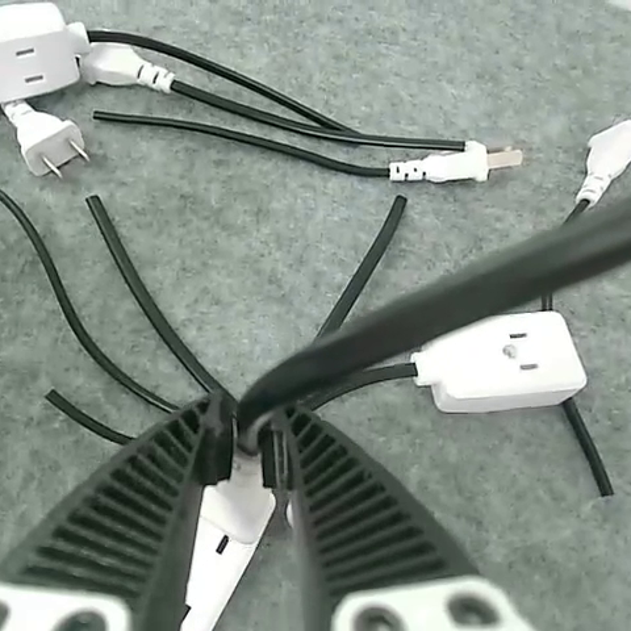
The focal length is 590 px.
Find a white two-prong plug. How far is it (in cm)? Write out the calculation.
Pixel: (49, 141)
Edges: (20, 145), (73, 123)
Span in the image = sqrt((73 - 20)^2 + (145 - 123)^2) = 57 px
Physical span ≈ 2.2 cm
Depth = focal length * physical span / span in the image = 590 * 2.2 / 57 = 22.8 cm
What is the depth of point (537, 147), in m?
0.274
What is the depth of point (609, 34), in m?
0.311
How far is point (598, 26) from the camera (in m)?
0.313
